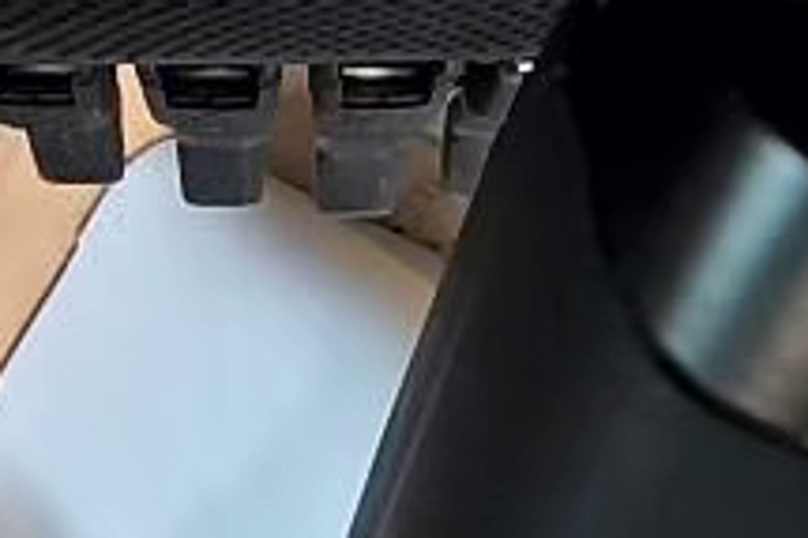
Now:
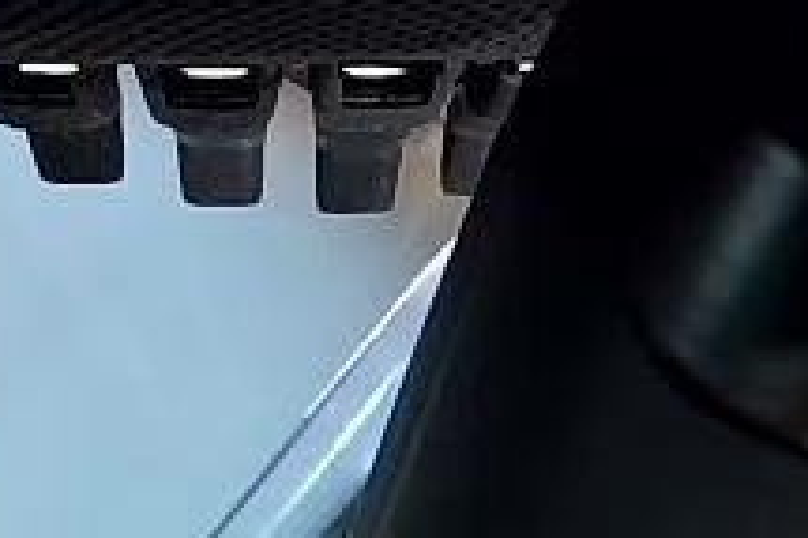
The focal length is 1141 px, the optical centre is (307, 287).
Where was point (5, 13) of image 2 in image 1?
on the gripper
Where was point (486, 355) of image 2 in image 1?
on the gripper
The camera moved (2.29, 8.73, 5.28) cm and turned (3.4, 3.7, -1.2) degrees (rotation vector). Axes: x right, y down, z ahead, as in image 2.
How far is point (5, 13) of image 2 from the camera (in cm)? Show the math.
Same point in image 1: it moves with the camera, so can't triangulate
Depth ≈ 8.4 cm
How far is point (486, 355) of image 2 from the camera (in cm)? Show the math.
Same point in image 1: it moves with the camera, so can't triangulate
Depth ≈ 6.1 cm
